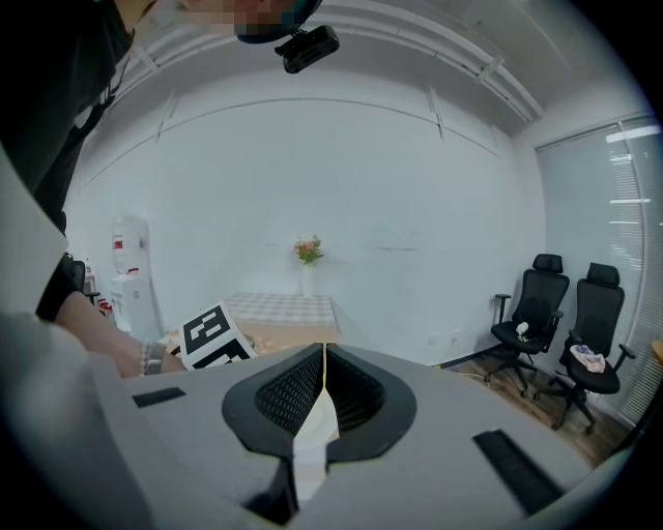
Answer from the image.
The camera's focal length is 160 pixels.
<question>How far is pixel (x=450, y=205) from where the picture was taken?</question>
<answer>89.4cm, roughly.</answer>
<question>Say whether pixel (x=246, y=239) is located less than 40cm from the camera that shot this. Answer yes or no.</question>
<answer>no</answer>
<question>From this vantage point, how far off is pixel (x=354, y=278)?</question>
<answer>It's about 93.6cm away.</answer>
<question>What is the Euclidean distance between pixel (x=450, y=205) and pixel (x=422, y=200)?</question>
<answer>Roughly 23.9cm.</answer>
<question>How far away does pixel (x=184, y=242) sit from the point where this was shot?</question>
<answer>I'd say 83.7cm.</answer>
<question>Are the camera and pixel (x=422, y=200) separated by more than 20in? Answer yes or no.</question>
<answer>yes</answer>
